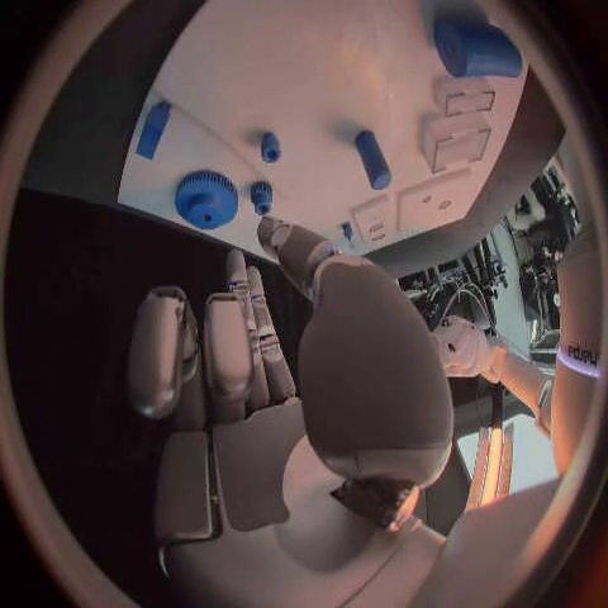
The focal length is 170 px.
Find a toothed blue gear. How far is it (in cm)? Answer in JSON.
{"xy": [205, 199], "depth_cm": 12.2}
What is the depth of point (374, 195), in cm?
17.9
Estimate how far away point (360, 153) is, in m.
0.102
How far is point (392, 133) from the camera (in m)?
0.098
